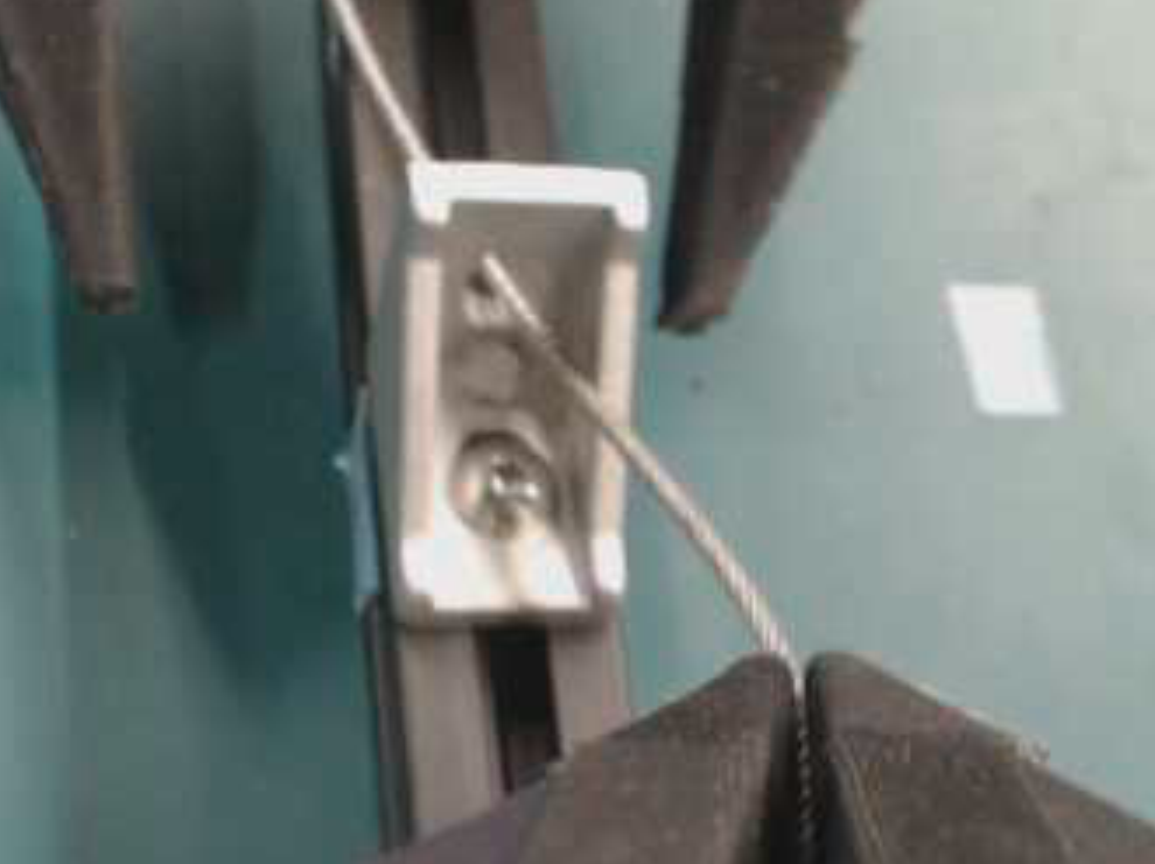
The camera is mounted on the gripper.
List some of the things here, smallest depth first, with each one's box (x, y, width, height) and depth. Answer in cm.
1. silver metal bracket: [368, 161, 280, 465]; 18.8 cm
2. white paper piece: [948, 283, 116, 133]; 26.1 cm

